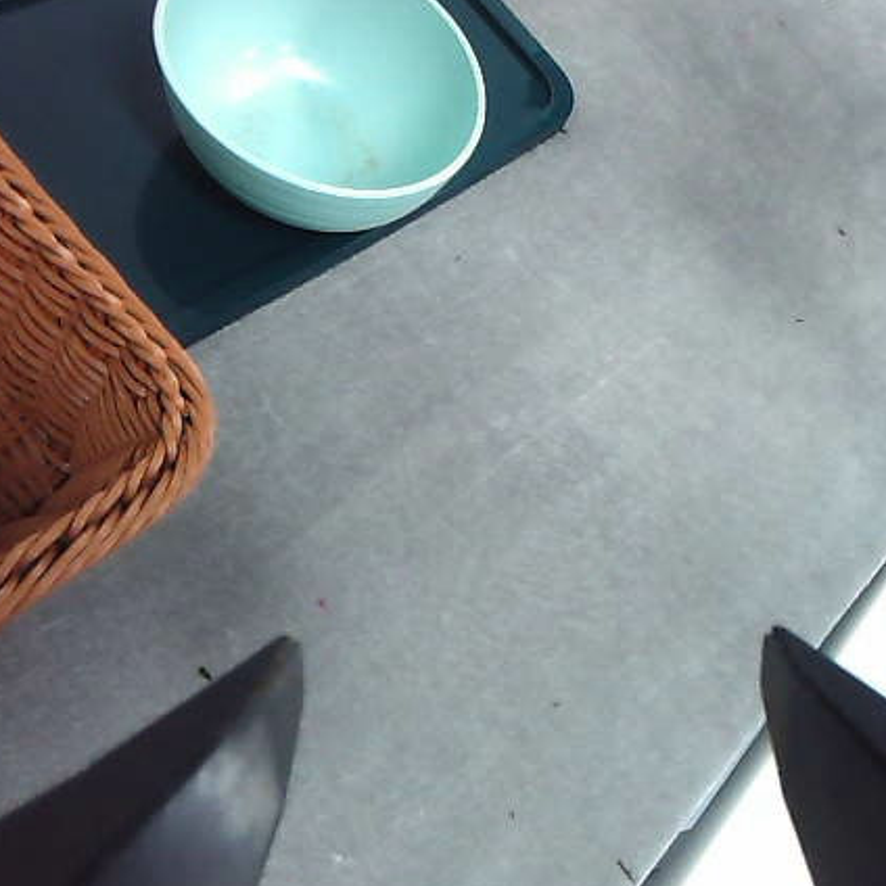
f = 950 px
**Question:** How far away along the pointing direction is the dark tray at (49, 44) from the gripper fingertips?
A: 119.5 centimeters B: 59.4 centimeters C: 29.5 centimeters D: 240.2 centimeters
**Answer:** C

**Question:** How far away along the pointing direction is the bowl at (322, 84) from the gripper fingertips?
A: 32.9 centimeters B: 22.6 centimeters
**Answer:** A

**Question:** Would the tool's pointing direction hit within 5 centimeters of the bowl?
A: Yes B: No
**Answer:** B

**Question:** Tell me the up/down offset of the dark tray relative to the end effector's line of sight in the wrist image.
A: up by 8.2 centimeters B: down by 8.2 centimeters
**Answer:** A

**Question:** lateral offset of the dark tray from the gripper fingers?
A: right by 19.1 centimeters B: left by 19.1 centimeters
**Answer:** B

